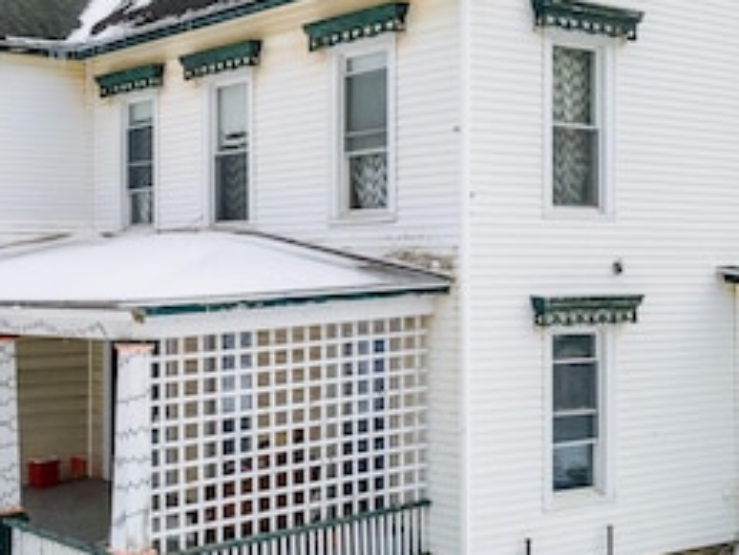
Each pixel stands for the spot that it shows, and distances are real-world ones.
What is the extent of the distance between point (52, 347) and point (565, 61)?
7396 millimetres

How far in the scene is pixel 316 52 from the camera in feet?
40.4

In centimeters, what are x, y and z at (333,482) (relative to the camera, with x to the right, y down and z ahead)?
(-34, 190, 1069)

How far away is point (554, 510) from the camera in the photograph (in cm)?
1149

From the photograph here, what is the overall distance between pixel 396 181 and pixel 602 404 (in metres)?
3.13

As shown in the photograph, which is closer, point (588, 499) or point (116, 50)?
point (588, 499)

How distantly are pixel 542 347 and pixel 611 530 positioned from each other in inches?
82.3

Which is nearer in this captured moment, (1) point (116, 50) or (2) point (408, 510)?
(2) point (408, 510)

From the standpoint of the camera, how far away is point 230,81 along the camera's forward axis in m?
13.6

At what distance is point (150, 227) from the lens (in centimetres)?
1479

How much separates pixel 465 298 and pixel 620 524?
10.2 ft

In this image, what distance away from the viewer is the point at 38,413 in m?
14.5

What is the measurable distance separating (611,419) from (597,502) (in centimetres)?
85

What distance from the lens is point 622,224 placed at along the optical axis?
12.1 meters

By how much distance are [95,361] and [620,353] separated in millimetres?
6867

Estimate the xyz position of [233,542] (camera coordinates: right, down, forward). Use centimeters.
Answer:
(-117, 226, 977)

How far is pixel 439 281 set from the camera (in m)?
10.9

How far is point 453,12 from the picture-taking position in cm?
1090

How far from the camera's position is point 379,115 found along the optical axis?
11.9m

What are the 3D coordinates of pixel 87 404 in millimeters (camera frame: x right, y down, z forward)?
(-3719, 1678, 14942)
